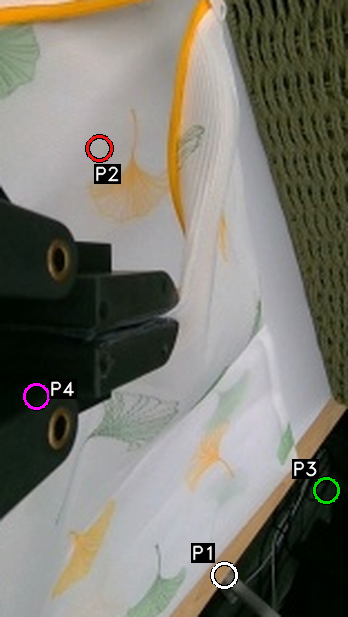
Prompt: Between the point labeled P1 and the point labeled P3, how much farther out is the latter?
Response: 1.571 meters

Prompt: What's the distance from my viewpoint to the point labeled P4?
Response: 0.068 meters

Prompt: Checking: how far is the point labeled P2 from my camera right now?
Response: 0.247 meters

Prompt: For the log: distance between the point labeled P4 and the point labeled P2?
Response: 0.203 meters

